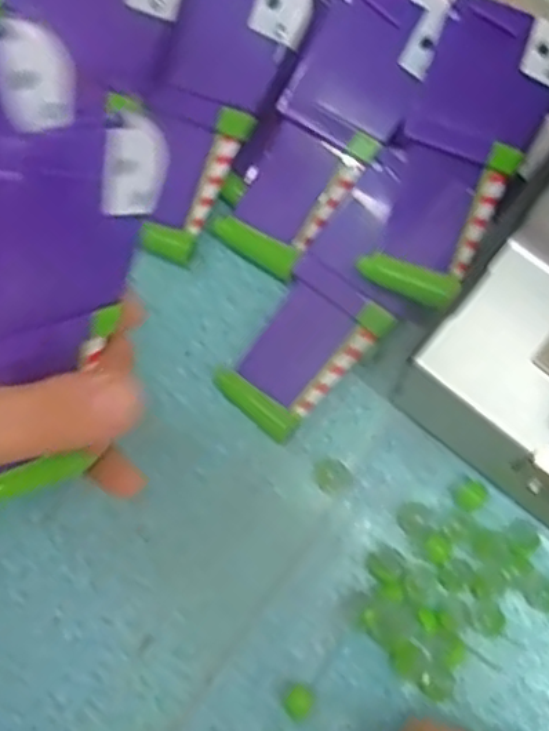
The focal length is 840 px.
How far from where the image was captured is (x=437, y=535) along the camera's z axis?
1.030ft

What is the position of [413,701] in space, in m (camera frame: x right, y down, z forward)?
(0.051, 0.124, 0.309)

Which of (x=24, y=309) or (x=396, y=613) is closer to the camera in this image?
(x=24, y=309)

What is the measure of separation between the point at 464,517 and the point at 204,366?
0.385 feet

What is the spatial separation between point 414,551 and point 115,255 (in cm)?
16.1

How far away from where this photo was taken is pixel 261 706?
0.31 metres

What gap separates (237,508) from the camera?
0.33 m

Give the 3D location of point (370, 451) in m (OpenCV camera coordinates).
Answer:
(0.037, 0.034, 0.325)

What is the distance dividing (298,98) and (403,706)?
0.774 feet

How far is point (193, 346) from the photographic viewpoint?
33.9cm

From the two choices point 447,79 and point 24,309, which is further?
point 447,79

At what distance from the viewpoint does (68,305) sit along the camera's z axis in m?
0.24

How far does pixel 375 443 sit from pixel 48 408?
0.14m

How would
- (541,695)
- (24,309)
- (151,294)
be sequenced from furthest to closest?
(151,294)
(541,695)
(24,309)

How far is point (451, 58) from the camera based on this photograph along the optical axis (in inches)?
12.33

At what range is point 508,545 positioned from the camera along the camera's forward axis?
312 mm

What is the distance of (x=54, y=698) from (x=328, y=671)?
0.336ft

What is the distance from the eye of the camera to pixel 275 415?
1.064 feet

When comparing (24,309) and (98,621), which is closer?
(24,309)

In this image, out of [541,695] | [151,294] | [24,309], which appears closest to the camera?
[24,309]

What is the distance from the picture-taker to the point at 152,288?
0.34 meters

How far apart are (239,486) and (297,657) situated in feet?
0.22

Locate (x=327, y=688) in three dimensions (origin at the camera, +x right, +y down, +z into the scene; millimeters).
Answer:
(20, 120, 311)
